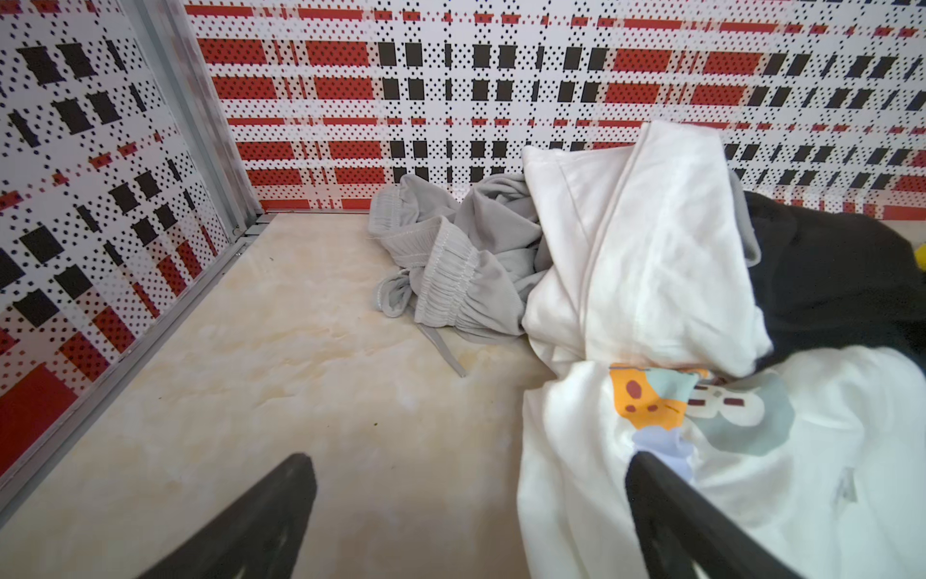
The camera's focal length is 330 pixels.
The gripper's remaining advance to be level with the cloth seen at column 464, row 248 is 6.2 inches.
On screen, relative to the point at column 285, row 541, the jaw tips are higher.
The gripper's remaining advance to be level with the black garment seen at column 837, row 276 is 4.3 inches.
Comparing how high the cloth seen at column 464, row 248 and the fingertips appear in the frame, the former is higher.
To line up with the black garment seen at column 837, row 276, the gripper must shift right.
